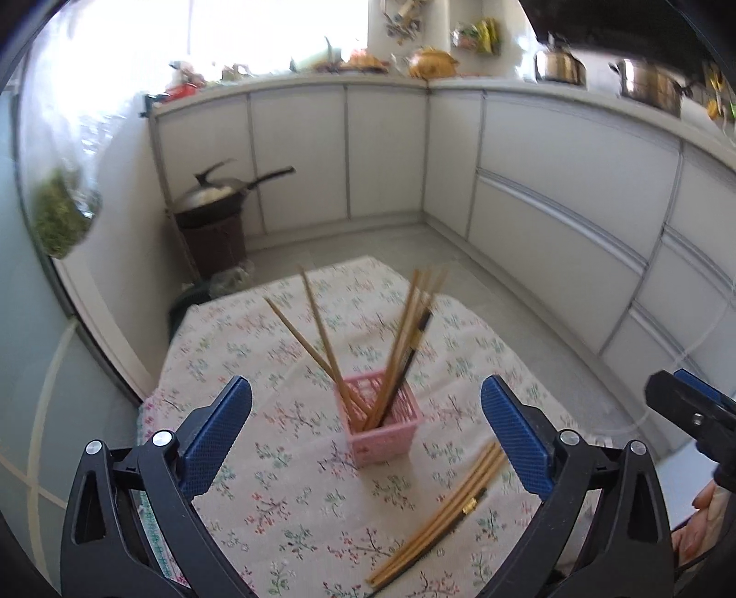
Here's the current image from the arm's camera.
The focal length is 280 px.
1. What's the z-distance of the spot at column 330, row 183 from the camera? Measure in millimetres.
1202
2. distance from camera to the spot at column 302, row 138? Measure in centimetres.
102.9
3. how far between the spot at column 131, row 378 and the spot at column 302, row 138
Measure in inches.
42.1
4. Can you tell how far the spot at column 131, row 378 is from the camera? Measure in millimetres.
359
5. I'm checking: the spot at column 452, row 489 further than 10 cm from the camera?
yes
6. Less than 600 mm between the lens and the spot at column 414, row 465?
yes
